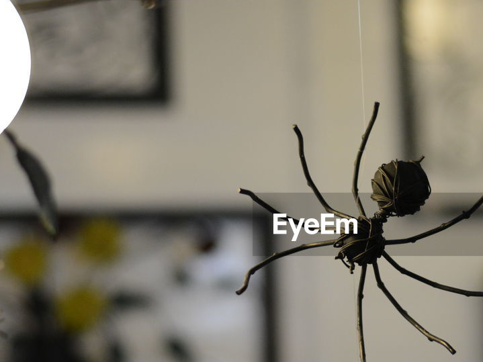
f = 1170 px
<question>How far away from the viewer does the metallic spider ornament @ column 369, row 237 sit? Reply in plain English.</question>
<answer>The metallic spider ornament @ column 369, row 237 sits about 16.8 in away.</answer>
